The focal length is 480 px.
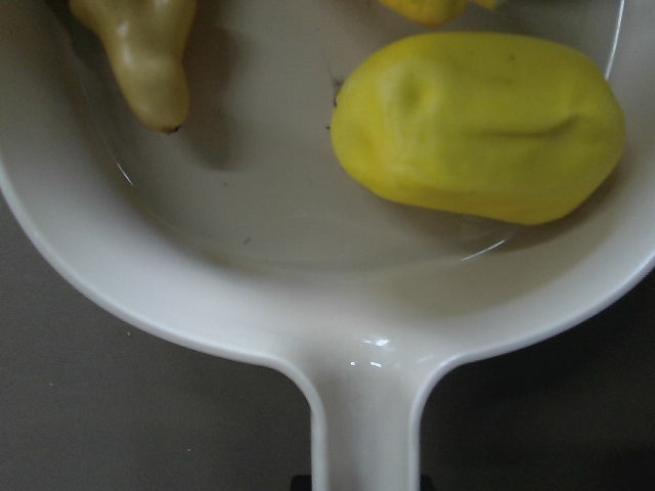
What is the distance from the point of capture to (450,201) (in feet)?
0.457

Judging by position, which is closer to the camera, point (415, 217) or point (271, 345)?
point (271, 345)

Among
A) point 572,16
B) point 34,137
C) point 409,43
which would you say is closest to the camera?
point 409,43

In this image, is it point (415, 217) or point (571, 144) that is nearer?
point (571, 144)

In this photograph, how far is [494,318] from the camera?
0.501 ft

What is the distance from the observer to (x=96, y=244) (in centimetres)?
16.4

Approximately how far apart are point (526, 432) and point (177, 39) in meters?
0.197

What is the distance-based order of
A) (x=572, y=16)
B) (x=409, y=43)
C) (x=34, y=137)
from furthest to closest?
1. (x=572, y=16)
2. (x=34, y=137)
3. (x=409, y=43)

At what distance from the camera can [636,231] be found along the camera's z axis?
5.69 inches

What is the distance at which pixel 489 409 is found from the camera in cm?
19.1

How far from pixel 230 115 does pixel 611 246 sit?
5.45 inches

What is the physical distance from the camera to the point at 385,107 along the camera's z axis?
134 millimetres

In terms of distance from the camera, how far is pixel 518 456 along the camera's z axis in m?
0.191

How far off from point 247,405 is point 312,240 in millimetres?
70

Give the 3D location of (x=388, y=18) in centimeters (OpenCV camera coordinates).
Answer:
(2.3, -8.7, 18.0)

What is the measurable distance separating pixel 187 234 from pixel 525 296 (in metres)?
0.122

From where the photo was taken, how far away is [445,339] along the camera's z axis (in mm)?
151

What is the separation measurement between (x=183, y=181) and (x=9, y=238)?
0.070m

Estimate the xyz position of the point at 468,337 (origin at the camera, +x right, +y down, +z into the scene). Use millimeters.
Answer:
(44, 28, 150)

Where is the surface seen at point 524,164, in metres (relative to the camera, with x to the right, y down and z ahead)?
(0.056, -0.024, 0.135)

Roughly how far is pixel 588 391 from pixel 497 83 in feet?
0.437

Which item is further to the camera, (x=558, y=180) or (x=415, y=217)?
(x=415, y=217)

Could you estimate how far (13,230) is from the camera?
0.181 m
